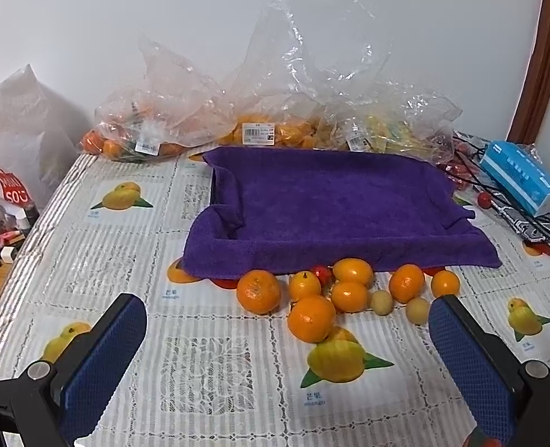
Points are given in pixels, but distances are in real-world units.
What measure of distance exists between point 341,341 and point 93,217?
33.5 cm

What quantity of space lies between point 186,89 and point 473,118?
2.154 feet

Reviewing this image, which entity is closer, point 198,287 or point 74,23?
point 198,287

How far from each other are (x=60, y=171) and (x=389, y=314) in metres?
0.60

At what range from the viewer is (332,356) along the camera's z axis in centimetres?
29.0

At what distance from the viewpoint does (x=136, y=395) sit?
24.1 centimetres

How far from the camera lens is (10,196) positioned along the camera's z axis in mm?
532

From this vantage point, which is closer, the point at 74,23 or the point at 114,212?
the point at 114,212

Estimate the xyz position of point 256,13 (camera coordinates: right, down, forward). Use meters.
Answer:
(-0.036, -0.376, 0.529)

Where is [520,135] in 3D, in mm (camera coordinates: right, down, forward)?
(618, -213, 677)

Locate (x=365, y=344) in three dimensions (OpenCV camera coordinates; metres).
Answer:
(0.085, 0.116, 0.303)

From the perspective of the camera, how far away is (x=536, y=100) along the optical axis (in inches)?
24.09

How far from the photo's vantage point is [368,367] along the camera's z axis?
0.28 metres

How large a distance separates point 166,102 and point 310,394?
1.348 ft

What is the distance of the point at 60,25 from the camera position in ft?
1.59

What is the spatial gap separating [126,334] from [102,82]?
0.65 meters

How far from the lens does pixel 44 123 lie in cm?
49.8

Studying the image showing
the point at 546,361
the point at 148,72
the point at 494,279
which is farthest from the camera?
the point at 148,72

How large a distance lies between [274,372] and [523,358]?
26.6 cm

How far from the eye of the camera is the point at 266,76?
0.41 metres

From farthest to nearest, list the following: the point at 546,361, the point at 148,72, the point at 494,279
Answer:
1. the point at 148,72
2. the point at 494,279
3. the point at 546,361

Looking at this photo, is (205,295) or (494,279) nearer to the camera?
(205,295)

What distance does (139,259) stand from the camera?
0.36 metres
